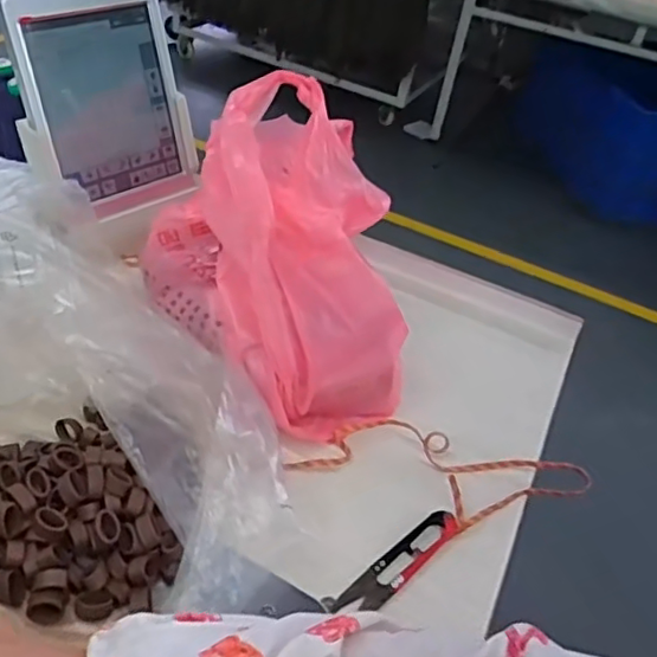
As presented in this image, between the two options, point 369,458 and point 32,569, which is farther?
point 369,458

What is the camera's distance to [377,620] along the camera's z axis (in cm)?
37.0

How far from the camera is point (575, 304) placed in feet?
7.67

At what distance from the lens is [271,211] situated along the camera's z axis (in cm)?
49.7

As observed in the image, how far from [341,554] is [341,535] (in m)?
0.01

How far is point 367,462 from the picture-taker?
0.52 m

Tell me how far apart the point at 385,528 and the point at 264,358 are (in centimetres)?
14.2

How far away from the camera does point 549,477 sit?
0.53 meters

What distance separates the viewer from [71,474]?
1.426 ft

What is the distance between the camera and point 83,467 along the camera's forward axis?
0.44m

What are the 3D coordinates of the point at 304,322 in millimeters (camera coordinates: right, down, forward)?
(-17, -5, 489)

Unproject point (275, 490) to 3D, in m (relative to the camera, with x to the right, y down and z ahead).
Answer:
(-0.034, 0.101, 0.439)

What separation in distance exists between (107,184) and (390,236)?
1651 mm

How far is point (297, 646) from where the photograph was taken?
0.32 metres

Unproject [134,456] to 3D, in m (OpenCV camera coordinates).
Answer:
(-0.124, 0.081, 0.438)

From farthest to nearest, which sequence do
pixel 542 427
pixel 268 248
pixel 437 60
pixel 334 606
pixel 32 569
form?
pixel 437 60
pixel 542 427
pixel 268 248
pixel 334 606
pixel 32 569

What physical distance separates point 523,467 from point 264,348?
0.21 metres

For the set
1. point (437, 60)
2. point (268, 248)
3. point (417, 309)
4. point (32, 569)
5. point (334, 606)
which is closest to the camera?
point (32, 569)

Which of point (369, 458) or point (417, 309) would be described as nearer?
point (369, 458)

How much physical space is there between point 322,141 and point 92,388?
27.0 centimetres

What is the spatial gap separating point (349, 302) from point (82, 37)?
335 mm

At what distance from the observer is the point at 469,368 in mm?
598

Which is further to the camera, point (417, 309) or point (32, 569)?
point (417, 309)
